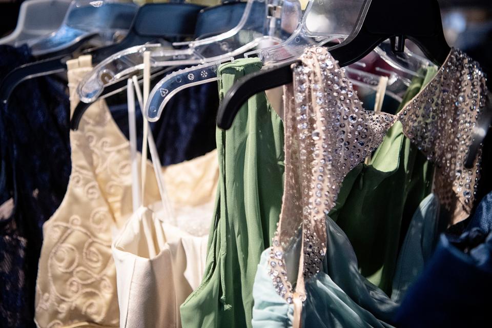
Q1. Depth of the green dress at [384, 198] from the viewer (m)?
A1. about 0.757 m

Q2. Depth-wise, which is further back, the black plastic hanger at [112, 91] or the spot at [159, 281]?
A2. the black plastic hanger at [112, 91]

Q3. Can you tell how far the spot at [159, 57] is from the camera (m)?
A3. about 0.857 m

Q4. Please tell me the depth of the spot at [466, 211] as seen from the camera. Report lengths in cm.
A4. about 73.0 cm

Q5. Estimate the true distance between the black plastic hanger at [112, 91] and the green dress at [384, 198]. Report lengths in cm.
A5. about 46.4 cm

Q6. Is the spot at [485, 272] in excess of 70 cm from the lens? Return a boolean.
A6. false

